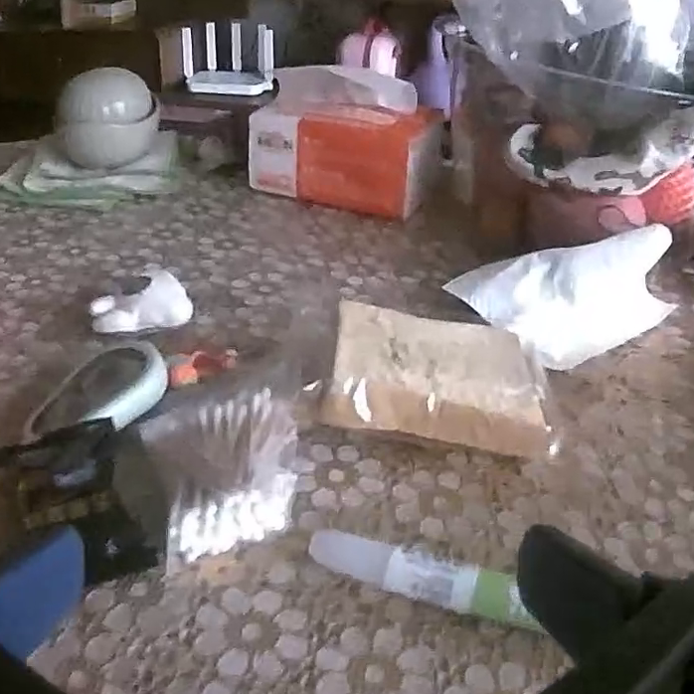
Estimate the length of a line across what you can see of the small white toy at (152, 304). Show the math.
Physical span ≈ 5.6 cm
Edges: (97, 332), (185, 288)
Span in pixels = √((185 - 97)² + (332 - 288)²) = 98 px
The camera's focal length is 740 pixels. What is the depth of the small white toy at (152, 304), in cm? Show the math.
Depth = focal length × physical span / span in pixels = 740 × 5.6 / 98 = 42.3 cm
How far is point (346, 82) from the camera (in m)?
0.535
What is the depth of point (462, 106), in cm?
51.2
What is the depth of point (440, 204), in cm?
56.9
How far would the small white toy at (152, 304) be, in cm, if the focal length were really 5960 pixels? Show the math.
Depth = focal length × physical span / span in pixels = 5960 × 5.6 / 98 = 340.6 cm
